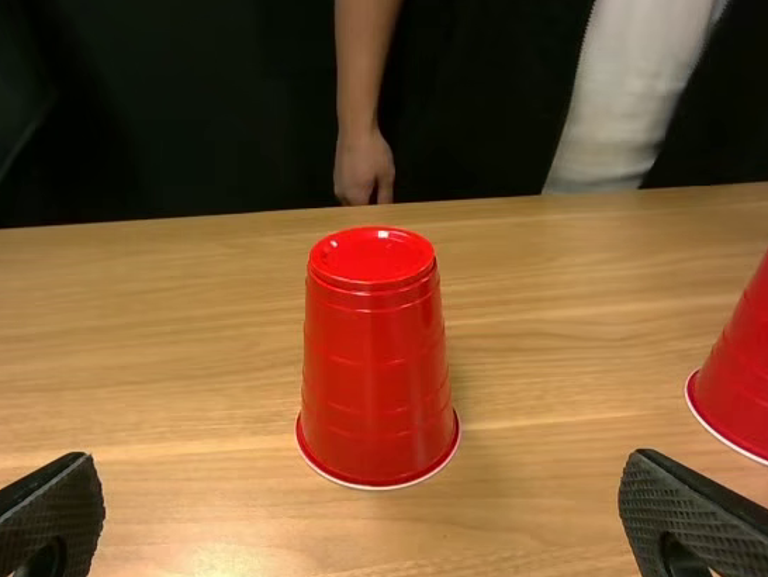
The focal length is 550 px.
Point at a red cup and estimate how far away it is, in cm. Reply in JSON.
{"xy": [376, 424], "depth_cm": 24.9}
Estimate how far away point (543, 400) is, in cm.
33.7
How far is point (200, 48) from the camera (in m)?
0.603
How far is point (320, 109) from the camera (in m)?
0.644
